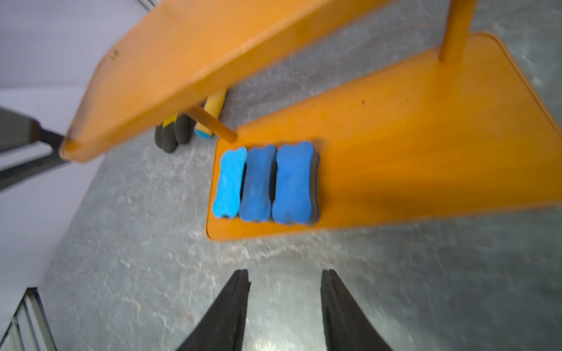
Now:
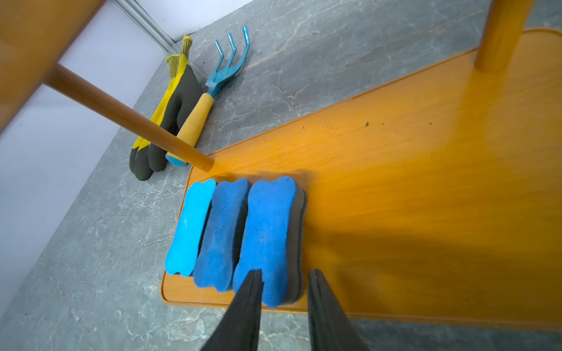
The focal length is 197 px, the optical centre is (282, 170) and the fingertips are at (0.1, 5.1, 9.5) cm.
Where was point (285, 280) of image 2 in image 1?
[310, 208]
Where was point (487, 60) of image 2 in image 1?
[446, 55]
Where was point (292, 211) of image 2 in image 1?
[311, 164]
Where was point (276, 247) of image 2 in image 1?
[302, 188]
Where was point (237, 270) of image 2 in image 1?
[274, 205]
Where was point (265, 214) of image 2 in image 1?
[292, 167]
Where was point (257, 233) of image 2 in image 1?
[286, 180]
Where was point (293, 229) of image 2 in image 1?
[312, 176]
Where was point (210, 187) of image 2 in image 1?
[242, 153]
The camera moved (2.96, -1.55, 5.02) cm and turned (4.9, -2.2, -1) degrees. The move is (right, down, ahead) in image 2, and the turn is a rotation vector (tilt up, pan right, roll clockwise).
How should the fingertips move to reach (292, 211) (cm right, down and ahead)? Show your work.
Match in image 1: (311, 164)
Lens distortion: small
With the camera's turn undone = (311, 164) rotated by (-4.9, 2.2, 1) degrees = (319, 181)
Shift in y = 181 - 211 = -30 px
Pixels from centre = 181 - 170 = 11 px
Depth = (focal length × move down - pixels from centre × move ahead) / shift = (197 × (-1.55) - 11 × 5.02) / (-30) = (-305.35 - 55.22) / (-30) = -360.57 / (-30) = 12.0 cm
Right of the camera ≈ 0.6 cm
Down from the camera ≈ 2.3 cm
Offset = (right, down, depth) - fingertips = (0.6, 2.3, 12.0) - (0.1, 5.1, 9.5) = (0.5, -2.8, 2.5) cm
Between the fingers? no
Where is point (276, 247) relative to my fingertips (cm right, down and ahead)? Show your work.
Match in image 1: (302, 188)
Lens distortion: small
With the camera's turn undone = (302, 188) rotated by (-4.9, 2.2, 1) degrees = (309, 206)
Shift in y = 206 - 247 = -41 px
Pixels from centre = 206 - 170 = 36 px
Depth = (focal length × move down - pixels from centre × move ahead) / shift = (197 × (-1.55) - 36 × 5.02) / (-41) = (-305.35 - 180.72) / (-41) = -486.07 / (-41) = 11.9 cm
Right of the camera ≈ -0.4 cm
Down from the camera ≈ 4.3 cm
Offset = (right, down, depth) - fingertips = (-0.4, 4.3, 11.9) - (0.1, 5.1, 9.5) = (-0.5, -0.8, 2.4) cm
Between the fingers? no
